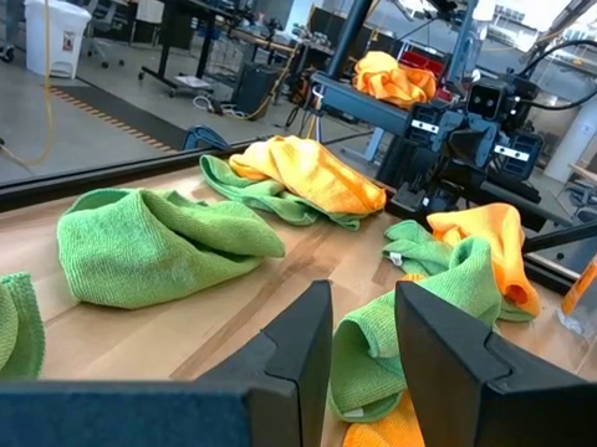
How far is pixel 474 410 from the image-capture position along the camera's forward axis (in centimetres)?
5.9

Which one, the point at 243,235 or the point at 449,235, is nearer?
the point at 243,235

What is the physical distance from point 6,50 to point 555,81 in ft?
18.25

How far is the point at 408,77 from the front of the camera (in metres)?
1.13

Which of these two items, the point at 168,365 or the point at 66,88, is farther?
the point at 66,88

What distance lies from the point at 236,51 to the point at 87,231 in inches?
219.83

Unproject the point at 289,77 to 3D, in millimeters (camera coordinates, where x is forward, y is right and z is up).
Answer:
(5183, -111, 1866)

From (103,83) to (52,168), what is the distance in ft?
6.93

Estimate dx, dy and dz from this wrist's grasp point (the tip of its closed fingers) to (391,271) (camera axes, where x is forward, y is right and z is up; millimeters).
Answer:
(421, 106, -44)

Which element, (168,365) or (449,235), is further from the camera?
(449,235)

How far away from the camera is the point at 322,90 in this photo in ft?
3.72

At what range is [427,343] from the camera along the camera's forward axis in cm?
7.9

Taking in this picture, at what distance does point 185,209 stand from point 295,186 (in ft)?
0.74

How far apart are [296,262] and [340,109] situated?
0.76 m

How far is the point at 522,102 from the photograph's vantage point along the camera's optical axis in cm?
56.7

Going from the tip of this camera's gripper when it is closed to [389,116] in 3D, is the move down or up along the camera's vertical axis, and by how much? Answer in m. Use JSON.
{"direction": "up", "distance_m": 0.301}

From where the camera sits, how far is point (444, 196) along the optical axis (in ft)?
2.35

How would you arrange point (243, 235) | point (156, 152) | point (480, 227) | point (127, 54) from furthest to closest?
1. point (127, 54)
2. point (156, 152)
3. point (480, 227)
4. point (243, 235)

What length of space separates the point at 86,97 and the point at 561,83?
500.0 centimetres

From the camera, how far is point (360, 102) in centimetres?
107.6

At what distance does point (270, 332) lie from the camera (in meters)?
0.07

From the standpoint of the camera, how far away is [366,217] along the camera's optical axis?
0.68 metres

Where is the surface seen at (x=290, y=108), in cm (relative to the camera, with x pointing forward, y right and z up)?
(544.8, -10.0, 154.3)

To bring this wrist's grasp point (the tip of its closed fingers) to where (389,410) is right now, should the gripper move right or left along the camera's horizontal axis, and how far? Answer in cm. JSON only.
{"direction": "right", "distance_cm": 4.7}

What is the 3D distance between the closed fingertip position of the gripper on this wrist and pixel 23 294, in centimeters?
22.0

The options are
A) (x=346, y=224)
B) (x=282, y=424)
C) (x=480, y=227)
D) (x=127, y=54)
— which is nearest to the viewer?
(x=282, y=424)

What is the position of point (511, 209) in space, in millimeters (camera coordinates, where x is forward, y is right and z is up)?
(558, 307, 21)
